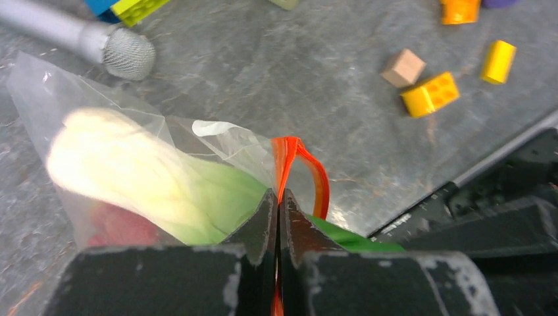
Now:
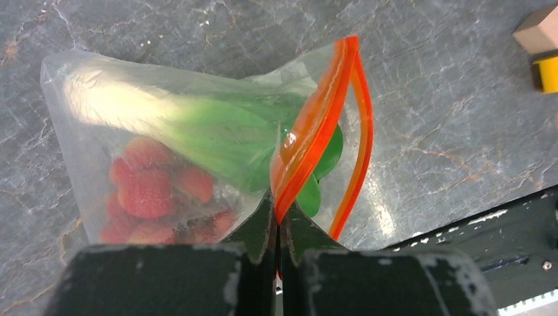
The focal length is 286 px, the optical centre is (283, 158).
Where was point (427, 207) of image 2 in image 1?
[348, 226]
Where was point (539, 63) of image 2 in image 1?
[402, 95]
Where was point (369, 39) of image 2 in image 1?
[267, 94]
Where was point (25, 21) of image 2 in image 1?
out of view
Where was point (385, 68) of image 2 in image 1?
[286, 117]
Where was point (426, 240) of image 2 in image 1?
hidden
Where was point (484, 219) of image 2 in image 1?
[394, 226]
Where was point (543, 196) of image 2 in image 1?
[435, 197]
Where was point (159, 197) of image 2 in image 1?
hidden
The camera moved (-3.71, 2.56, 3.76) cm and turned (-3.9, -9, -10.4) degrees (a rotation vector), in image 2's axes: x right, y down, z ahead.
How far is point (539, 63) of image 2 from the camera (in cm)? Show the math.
Same point in image 1: (402, 95)
Lens distortion: small
With the camera's turn undone = (402, 95) rotated by (3.9, 9, 10.4) degrees = (474, 97)
Shift in x = 474 - 539 = -65 px
Pixels from centre = 474 - 283 = 191 px
Depth = (focal length * move right - pixels from centre * move ahead) / shift = (286 * (-3.71) - 191 * 3.76) / (-65) = (-1061.06 - 718.16) / (-65) = -1779.22 / (-65) = 27.4 cm
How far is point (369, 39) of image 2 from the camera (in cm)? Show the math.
Same point in image 1: (267, 94)
Lens distortion: small
With the camera's turn undone = (267, 94) rotated by (3.9, 9, 10.4) degrees = (326, 75)
Shift in x = 326 - 369 = -43 px
Pixels from centre = 326 - 283 = 43 px
Depth = (focal length * move right - pixels from centre * move ahead) / shift = (286 * (-3.71) - 43 * 3.76) / (-43) = (-1061.06 - 161.68) / (-43) = -1222.74 / (-43) = 28.4 cm
